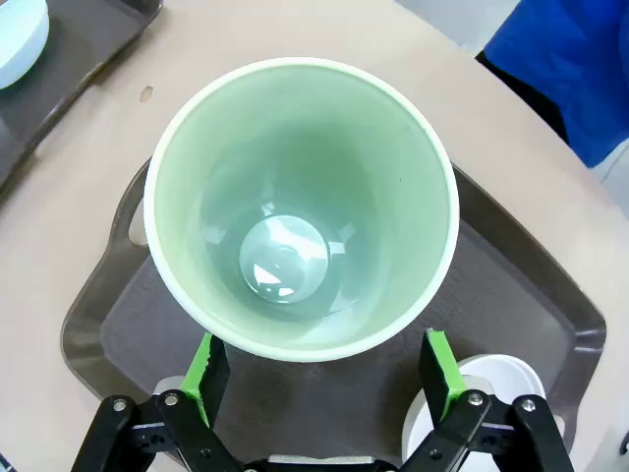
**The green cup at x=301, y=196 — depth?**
18.0 centimeters

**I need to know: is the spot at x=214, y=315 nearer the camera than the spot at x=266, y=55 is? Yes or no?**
yes

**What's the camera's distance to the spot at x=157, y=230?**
8.9 centimeters

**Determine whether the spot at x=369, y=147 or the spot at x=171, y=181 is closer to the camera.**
the spot at x=171, y=181

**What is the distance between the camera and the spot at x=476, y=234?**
27.4 centimeters

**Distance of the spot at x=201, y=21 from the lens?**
27.7 centimeters

